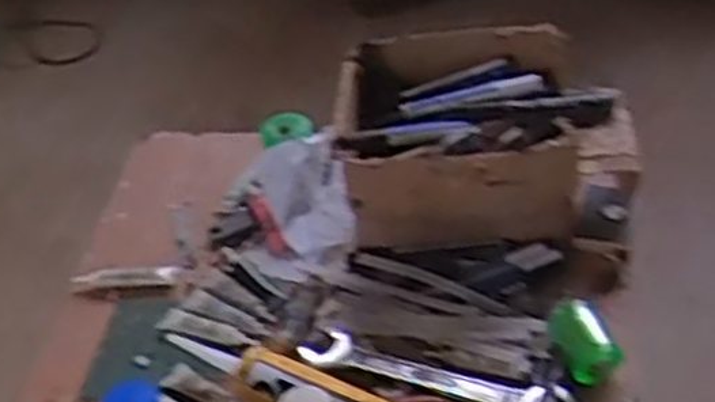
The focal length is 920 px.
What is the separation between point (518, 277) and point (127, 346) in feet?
1.315

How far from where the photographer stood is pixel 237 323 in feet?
3.045

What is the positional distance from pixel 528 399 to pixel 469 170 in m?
0.220

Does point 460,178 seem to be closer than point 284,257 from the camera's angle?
Yes

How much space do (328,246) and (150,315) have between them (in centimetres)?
20.0

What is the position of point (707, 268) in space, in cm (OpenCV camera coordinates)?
(74.2, 14.2, 191.3)

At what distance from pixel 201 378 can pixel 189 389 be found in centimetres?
2.0

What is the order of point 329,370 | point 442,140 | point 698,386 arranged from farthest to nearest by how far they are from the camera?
point 698,386
point 442,140
point 329,370

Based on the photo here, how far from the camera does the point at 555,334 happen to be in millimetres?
870

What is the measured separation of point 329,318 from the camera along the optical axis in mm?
914

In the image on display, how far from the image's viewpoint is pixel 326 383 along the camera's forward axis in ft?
2.638

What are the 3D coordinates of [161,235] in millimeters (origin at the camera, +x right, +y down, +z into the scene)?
(-219, 39, 1054)

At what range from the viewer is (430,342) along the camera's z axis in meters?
0.880

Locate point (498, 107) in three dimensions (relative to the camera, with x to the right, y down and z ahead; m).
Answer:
(0.151, -0.100, 0.987)

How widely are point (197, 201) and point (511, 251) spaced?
0.372 metres

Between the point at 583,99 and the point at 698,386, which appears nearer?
the point at 583,99

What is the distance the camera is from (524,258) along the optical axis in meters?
0.960

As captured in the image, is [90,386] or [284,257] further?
[284,257]

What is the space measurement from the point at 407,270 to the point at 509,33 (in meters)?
0.303

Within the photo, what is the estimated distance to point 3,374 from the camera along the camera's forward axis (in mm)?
1951

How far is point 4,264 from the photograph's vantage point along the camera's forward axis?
83.76 inches

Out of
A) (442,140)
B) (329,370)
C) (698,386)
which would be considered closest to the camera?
(329,370)

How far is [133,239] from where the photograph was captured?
41.24 inches
